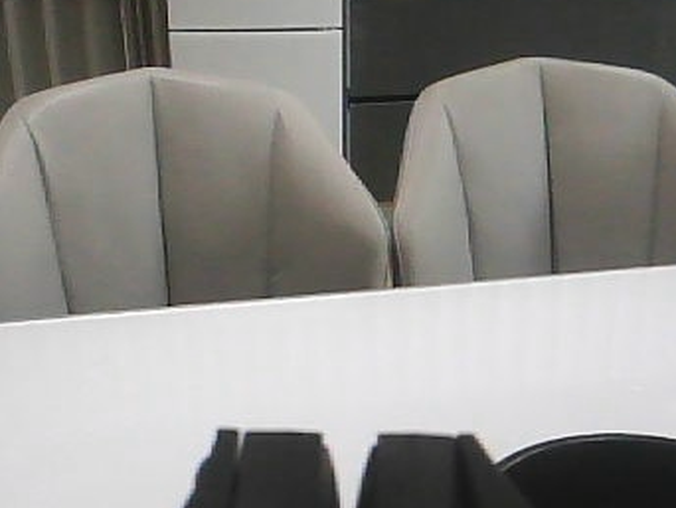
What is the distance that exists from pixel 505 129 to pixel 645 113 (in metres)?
0.17

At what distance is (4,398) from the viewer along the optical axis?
0.72m

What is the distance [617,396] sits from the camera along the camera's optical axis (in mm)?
715

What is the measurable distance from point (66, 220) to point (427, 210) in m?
0.40

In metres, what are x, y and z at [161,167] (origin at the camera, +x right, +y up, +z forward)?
(-0.201, 0.099, 1.112)

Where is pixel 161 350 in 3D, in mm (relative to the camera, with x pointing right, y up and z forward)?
(-144, -79, 794)

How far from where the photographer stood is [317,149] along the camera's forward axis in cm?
110.3

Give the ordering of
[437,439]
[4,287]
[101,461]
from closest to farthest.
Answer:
1. [437,439]
2. [101,461]
3. [4,287]

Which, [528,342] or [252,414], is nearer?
[252,414]

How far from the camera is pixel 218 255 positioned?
1.11 m

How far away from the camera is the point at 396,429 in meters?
0.67

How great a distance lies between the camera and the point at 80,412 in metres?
0.70

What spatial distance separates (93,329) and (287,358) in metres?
0.18

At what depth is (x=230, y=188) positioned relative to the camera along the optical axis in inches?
43.58

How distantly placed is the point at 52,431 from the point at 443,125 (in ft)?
2.11

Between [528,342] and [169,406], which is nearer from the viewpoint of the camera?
[169,406]

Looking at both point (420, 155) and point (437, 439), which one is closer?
point (437, 439)

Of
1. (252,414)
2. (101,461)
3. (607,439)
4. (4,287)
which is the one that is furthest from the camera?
(4,287)

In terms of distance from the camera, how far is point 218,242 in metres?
1.11

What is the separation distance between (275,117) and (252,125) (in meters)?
0.03

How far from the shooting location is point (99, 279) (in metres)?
1.08

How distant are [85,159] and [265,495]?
3.317 ft

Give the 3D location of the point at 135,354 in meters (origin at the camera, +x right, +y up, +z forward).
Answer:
(-0.163, -0.081, 0.786)
